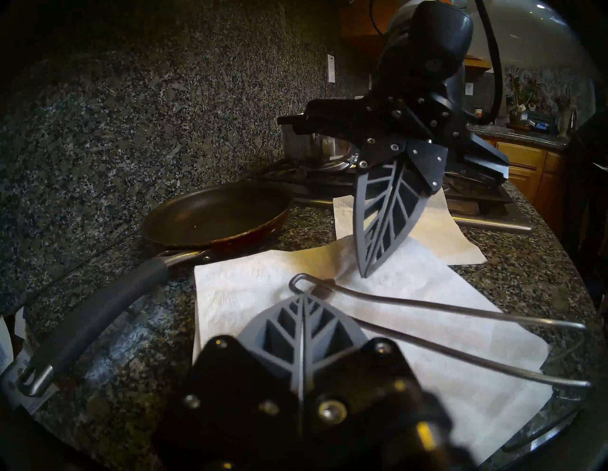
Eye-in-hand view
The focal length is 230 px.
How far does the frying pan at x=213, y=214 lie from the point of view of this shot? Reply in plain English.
The distance between the lens and the frying pan at x=213, y=214 is 14 in.

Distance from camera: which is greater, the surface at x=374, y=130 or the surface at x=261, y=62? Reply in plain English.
Comparing the surface at x=261, y=62 and the surface at x=374, y=130, the more distant object is the surface at x=261, y=62.

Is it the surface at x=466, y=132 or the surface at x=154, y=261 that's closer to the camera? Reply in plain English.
When the surface at x=466, y=132 and the surface at x=154, y=261 are compared by distance to the camera, the closer is the surface at x=466, y=132.

